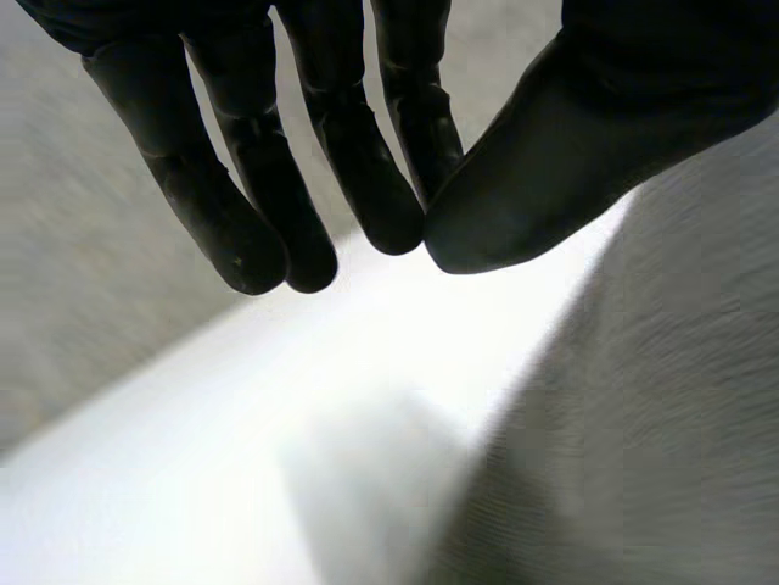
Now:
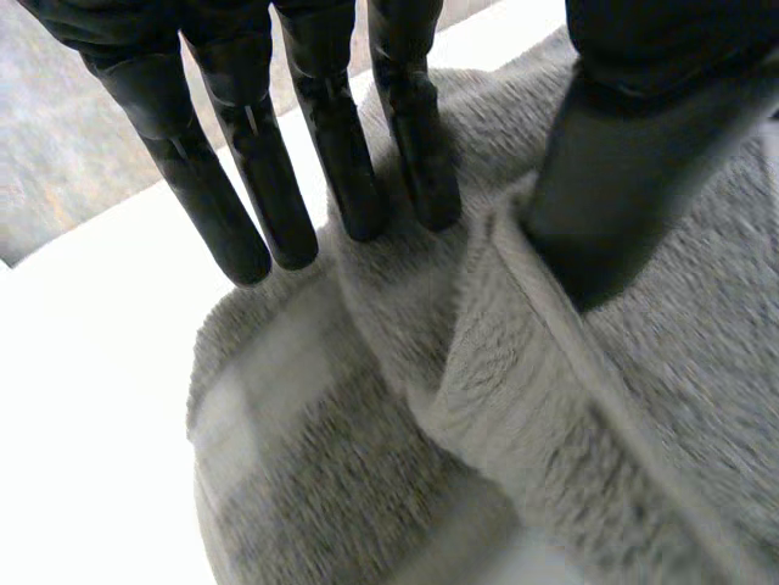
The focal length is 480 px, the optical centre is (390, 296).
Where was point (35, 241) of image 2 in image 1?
[3, 450]
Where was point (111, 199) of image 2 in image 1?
[83, 397]
